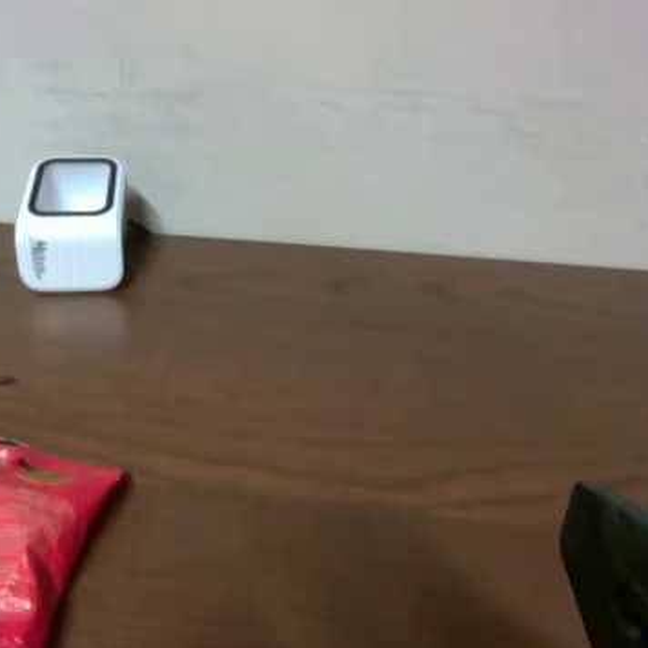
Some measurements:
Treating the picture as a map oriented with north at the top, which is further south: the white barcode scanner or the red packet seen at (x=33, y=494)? the red packet
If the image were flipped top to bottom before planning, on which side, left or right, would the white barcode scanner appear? left
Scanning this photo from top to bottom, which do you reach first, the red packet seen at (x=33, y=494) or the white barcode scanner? the white barcode scanner
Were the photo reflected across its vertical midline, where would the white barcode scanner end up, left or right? right
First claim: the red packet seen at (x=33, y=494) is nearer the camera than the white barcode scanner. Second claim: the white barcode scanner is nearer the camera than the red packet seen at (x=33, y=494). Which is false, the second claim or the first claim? the second claim
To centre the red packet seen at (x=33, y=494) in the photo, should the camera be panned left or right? left
